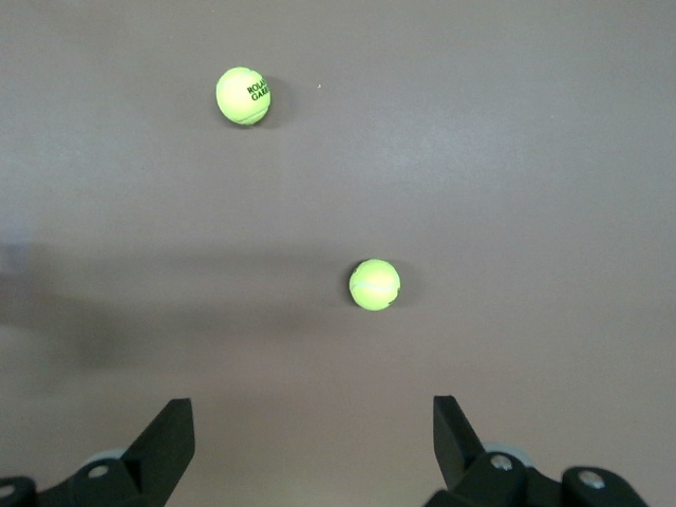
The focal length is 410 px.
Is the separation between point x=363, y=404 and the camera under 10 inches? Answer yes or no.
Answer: No
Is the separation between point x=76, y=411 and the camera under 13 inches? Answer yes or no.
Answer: No
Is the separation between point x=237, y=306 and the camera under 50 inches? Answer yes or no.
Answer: Yes
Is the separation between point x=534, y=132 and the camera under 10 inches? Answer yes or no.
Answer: No
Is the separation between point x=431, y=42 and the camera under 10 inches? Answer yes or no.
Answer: No
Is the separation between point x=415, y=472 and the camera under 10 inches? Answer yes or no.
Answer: No
